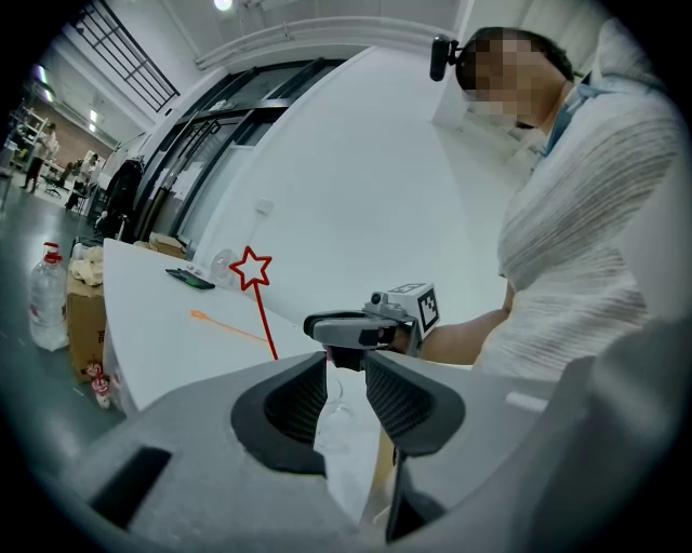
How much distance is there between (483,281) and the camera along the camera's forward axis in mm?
786

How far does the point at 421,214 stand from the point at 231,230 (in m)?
1.134

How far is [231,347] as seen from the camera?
0.306 m

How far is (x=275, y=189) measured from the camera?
0.907 m

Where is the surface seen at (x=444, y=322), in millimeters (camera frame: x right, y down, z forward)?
(522, 260, 773)

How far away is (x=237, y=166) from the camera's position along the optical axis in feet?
4.645

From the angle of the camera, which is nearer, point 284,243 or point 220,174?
point 284,243

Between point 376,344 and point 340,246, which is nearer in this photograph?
point 376,344

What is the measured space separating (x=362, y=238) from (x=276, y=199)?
0.576m

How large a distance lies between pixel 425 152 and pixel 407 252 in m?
0.733

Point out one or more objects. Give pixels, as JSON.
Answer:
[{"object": "cup", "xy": [337, 406]}]

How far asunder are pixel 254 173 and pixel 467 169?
1.464 meters

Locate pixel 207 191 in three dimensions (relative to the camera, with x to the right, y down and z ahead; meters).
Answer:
(-1.556, -0.917, 1.391)

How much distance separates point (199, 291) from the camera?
0.487 metres

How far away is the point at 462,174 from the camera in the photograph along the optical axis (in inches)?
33.86

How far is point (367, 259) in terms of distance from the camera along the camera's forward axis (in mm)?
828

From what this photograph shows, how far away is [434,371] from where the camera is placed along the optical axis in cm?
7.2

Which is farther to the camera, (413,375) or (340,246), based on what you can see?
(340,246)
